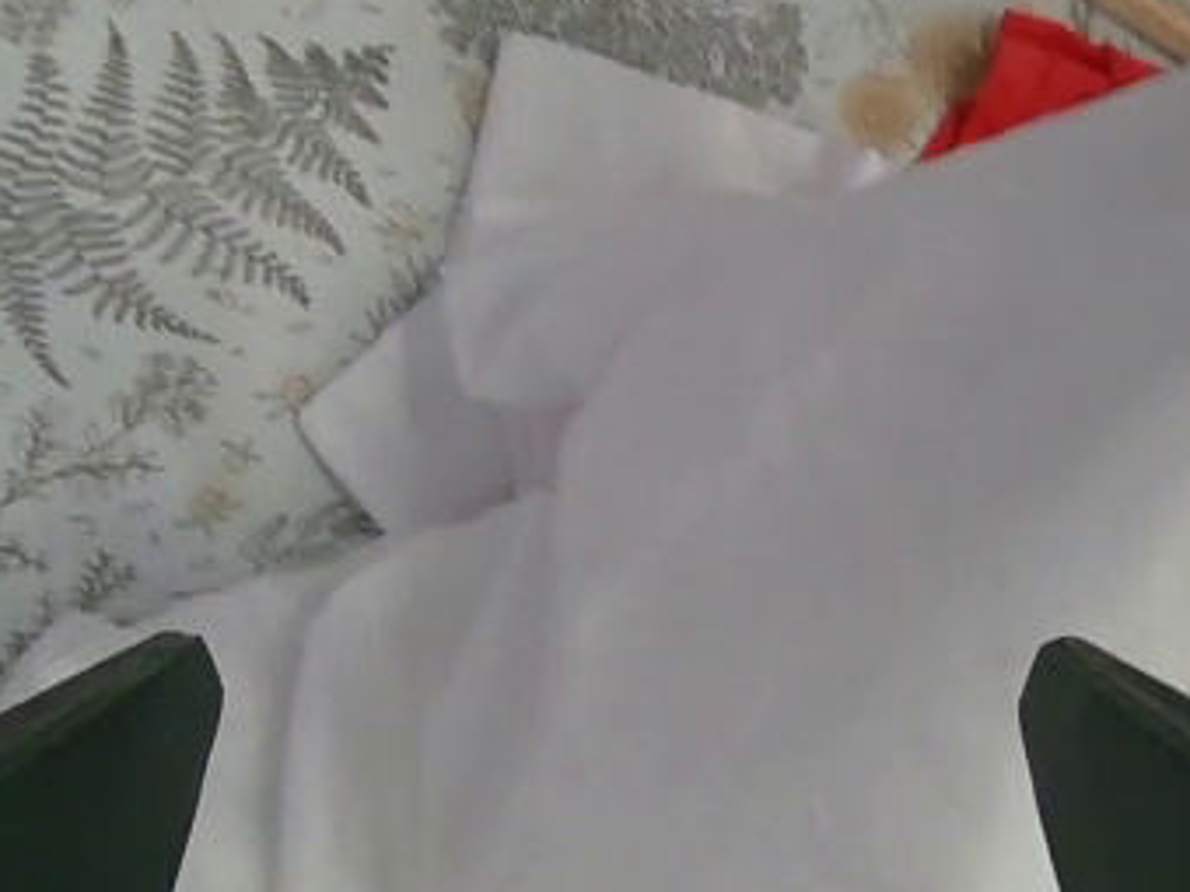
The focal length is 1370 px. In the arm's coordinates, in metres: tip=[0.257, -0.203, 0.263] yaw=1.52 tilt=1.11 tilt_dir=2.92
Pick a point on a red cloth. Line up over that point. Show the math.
Red cloth: at (1048, 68)
Going straight down, the gripper lands at: (342, 742)
Offset right in the picture ≈ 0.228 m
Offset up in the picture ≈ 0.232 m
Picture right, in the arm's axes = (cos(yaw), sin(yaw)) = (cos(1.52), sin(1.52)) = (0.051, 0.999)
Picture up, in the arm's axes = (-sin(yaw), cos(yaw)) = (-0.999, 0.051)
Move = offset right * picture right + offset up * picture up = 0.228 * (0.051, 0.999) + 0.232 * (-0.999, 0.051) = (-0.220, 0.240) m
Goal = tip + move = (0.257, -0.203) + (-0.220, 0.240) = (0.037, 0.037) m
Distance to move = sqrt((-0.220)^2 + 0.240^2) = 0.326 m
Already lined up (within 0.02 m)? 0.326 >= 0.02, so no
